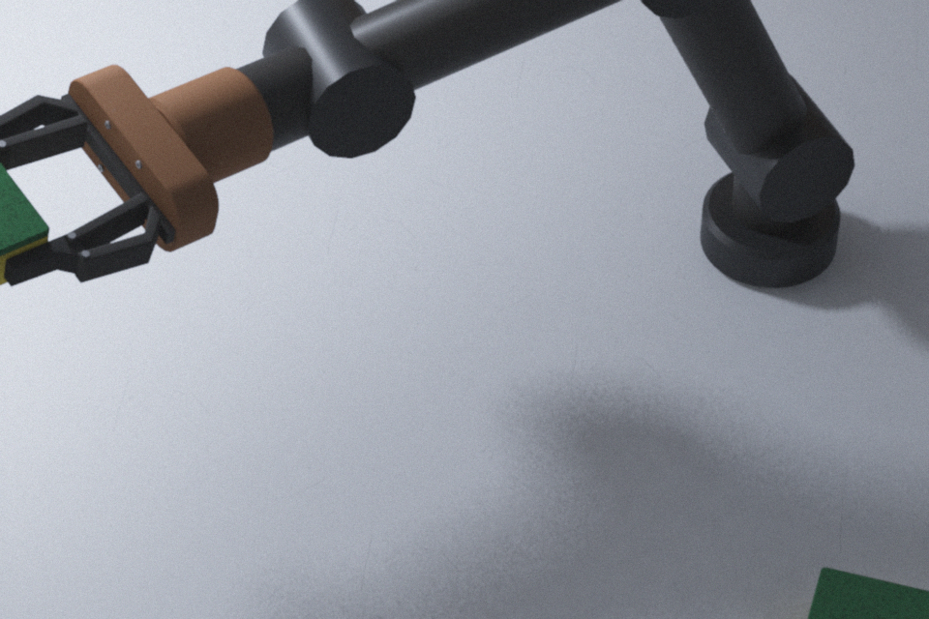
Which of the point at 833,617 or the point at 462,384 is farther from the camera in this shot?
the point at 462,384

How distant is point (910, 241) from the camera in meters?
1.862

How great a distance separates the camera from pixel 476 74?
1.987 m

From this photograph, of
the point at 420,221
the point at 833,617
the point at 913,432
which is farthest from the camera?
the point at 420,221

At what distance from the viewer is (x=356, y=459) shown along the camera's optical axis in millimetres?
1721

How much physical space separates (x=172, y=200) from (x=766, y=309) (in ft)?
1.510

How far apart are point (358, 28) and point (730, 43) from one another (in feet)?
0.760

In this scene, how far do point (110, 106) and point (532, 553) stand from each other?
380 mm

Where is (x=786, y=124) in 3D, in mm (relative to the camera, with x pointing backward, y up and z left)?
(-1741, 121, -210)

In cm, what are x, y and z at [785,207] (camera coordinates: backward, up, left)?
(-177.8, 6.8, -21.3)

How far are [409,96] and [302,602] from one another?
319 mm

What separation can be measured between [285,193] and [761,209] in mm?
347

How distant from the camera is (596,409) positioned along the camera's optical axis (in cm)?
175.1

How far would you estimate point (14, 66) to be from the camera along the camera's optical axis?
6.545ft

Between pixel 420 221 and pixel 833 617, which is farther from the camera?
pixel 420 221

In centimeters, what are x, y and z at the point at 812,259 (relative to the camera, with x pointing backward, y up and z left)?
(-181.5, 3.4, -23.6)

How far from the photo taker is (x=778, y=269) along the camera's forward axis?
1.811m

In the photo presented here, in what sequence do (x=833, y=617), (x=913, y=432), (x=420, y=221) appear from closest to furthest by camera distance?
1. (x=833, y=617)
2. (x=913, y=432)
3. (x=420, y=221)

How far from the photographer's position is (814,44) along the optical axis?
2011 millimetres

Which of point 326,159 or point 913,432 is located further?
point 326,159

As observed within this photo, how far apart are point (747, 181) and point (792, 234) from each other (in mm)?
68

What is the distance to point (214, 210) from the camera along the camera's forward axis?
1.574 m

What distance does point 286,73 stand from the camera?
5.343 ft
